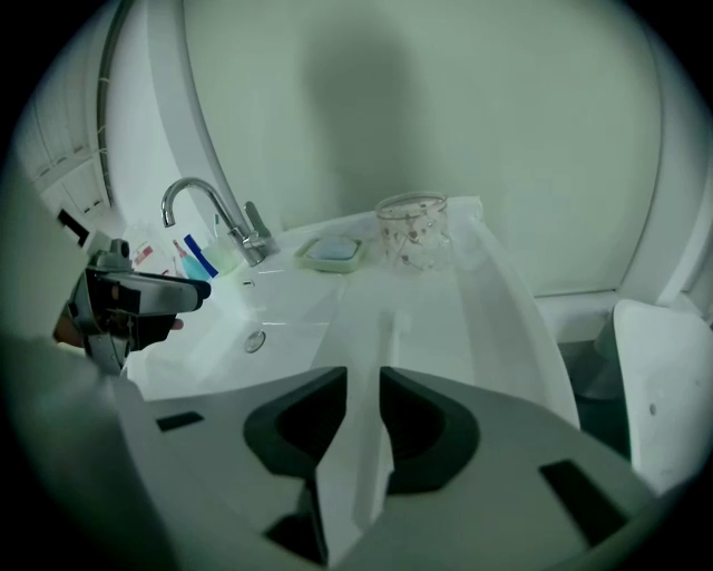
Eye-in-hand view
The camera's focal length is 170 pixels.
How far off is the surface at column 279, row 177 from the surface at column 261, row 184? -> roughly 3.3 in
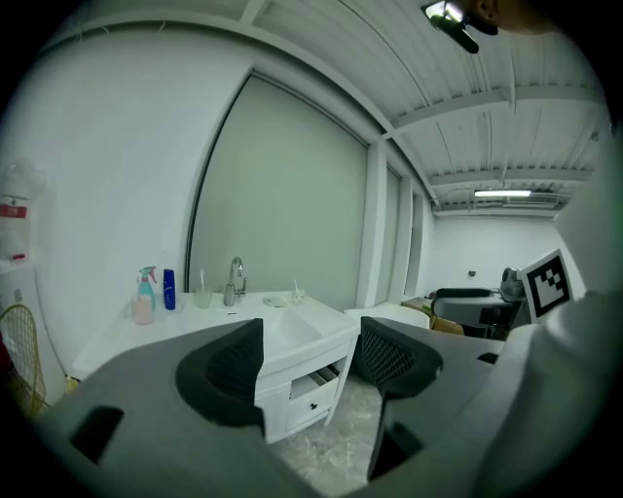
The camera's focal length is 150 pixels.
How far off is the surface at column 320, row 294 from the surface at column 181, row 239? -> roughly 43.6 in
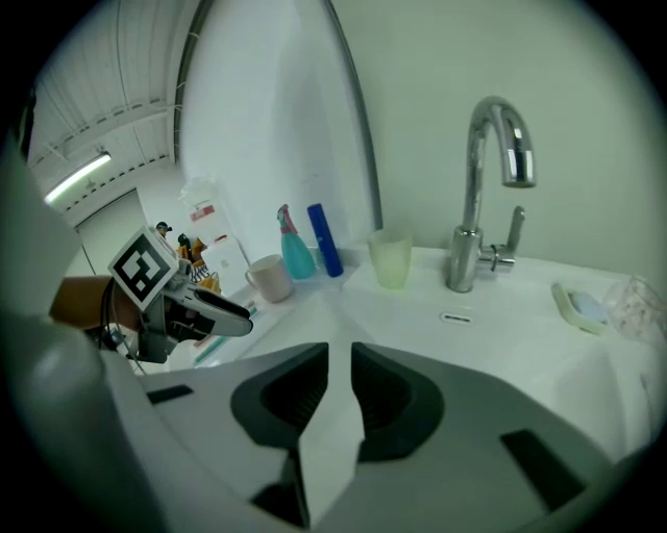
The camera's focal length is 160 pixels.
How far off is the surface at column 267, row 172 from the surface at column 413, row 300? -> roughly 23.6 in
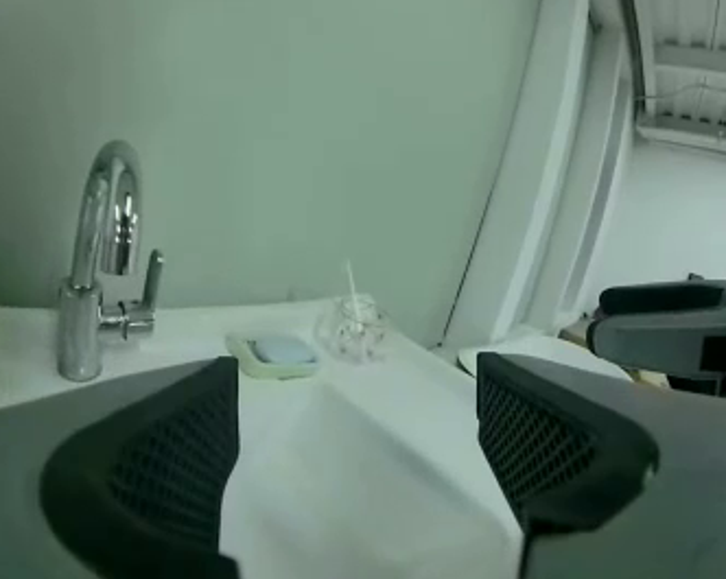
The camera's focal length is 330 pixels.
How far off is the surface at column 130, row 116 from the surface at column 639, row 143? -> roughly 197.7 in
